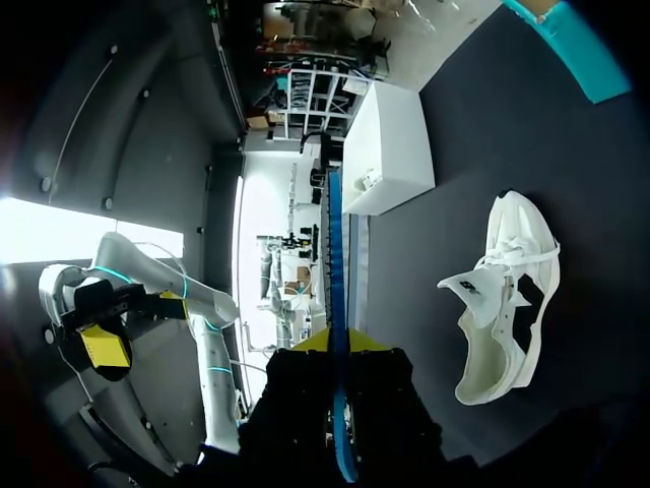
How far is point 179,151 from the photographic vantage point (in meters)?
2.65

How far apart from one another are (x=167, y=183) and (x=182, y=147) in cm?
75.3

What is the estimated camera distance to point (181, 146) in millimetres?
2661

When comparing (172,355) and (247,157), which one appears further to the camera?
(247,157)

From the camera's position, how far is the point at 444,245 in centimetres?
42.8

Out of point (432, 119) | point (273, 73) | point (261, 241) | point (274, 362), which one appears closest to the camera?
point (274, 362)

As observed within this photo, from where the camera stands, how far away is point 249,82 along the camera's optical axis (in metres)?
2.31

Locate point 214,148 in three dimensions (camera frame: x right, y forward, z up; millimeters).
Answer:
(-2958, 3981, 2386)

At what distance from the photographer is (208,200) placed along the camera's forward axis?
160.93 inches

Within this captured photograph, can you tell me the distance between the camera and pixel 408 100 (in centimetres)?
45.0

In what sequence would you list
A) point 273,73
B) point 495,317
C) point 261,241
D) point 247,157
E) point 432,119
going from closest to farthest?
point 495,317, point 432,119, point 261,241, point 273,73, point 247,157

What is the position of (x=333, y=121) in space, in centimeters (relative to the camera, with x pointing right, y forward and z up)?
(-14.8, 406.5, 281.6)

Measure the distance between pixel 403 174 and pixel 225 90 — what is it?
4.47 metres

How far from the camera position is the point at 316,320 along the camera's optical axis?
4.37 m

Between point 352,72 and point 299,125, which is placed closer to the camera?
point 352,72

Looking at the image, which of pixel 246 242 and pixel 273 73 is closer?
pixel 273 73

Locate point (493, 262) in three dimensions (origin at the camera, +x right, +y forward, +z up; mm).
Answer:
(186, 212, -15)

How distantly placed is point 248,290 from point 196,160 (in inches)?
118.89

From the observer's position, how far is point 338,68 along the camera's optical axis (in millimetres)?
2289

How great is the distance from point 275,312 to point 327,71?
3.18 m

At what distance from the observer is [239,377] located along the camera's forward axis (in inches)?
169.05

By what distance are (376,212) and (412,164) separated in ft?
1.08

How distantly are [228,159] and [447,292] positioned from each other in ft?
16.93
